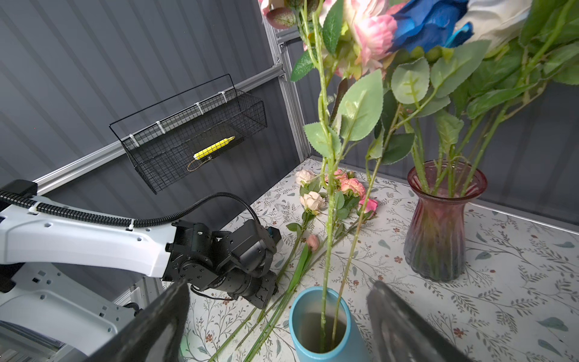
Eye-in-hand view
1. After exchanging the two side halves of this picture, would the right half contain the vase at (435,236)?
no
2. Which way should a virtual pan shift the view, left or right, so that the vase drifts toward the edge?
left
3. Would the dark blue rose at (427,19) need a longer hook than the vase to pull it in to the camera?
no
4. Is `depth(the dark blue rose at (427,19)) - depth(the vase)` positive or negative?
negative
